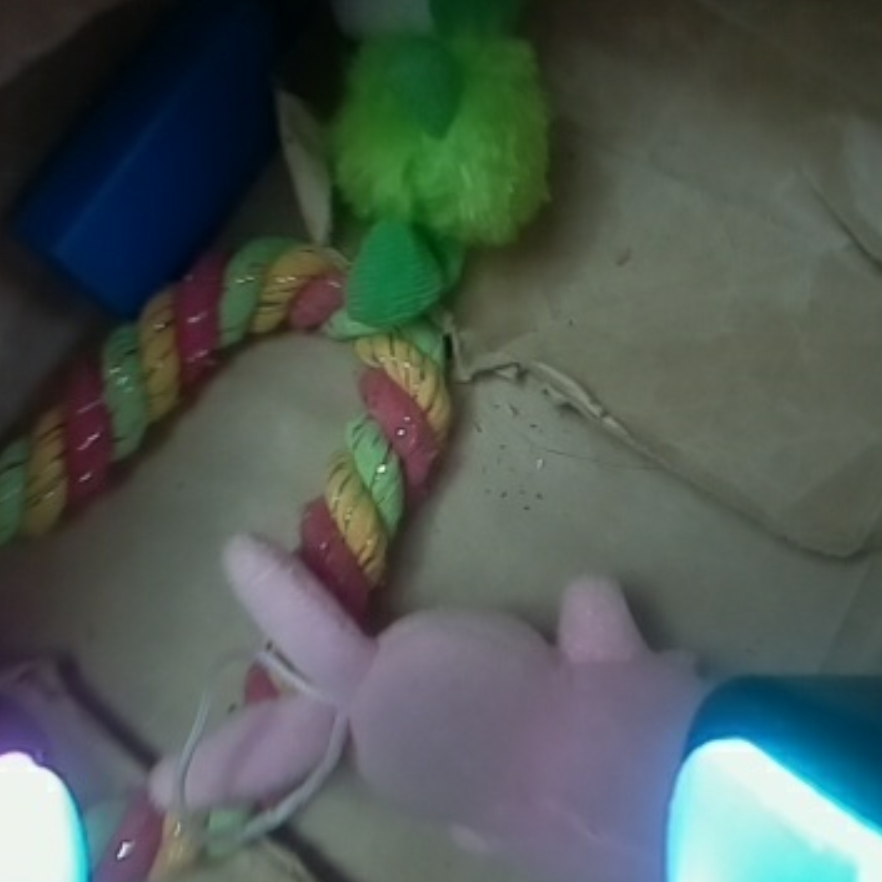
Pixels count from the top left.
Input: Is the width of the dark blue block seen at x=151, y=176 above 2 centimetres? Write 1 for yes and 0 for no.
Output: 1
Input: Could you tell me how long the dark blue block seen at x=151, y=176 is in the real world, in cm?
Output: Somewhere around 7.0 centimetres.
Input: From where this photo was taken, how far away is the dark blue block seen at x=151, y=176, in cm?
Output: Roughly 17.5 centimetres.
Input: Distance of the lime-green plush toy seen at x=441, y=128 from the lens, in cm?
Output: Maybe 15.6 centimetres.
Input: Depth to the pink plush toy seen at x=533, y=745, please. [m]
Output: 0.143 metres, roughly.
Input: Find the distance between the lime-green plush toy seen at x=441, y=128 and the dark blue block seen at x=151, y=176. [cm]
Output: 6.3 centimetres or so.
